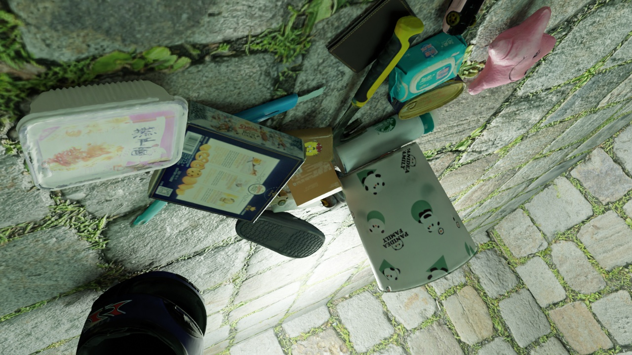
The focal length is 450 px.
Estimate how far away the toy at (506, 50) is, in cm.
85.3
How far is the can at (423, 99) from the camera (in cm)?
85.2
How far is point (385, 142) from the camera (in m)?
0.884
